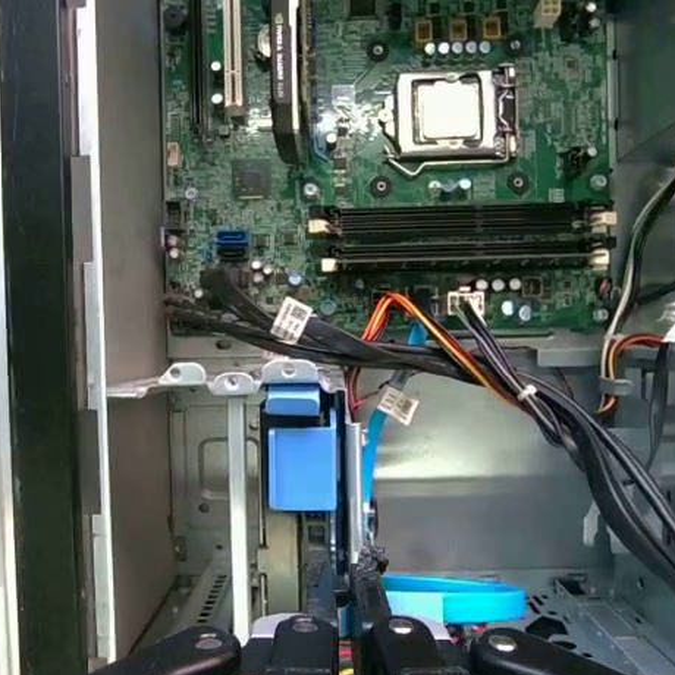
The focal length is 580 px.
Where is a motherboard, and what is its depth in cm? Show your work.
Pixel: (367, 147)
Edge pixels: (166, 166), (609, 166)
Span in the image = 609 - 166 = 443 px
Physical span ~ 24.4 cm
Depth = focal length * physical span / span in the image = 580 * 24.4 / 443 = 31.9 cm
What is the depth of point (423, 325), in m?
0.278
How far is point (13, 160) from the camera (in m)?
0.166
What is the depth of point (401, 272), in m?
0.315
